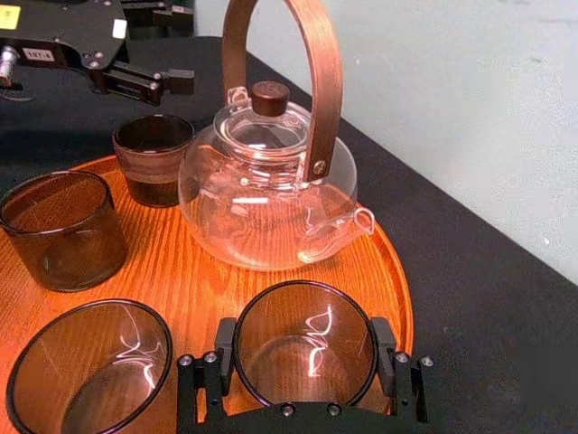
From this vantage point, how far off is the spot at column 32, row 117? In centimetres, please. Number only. 43.5
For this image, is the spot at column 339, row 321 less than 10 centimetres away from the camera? No.
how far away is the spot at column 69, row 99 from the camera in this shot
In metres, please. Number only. 0.478
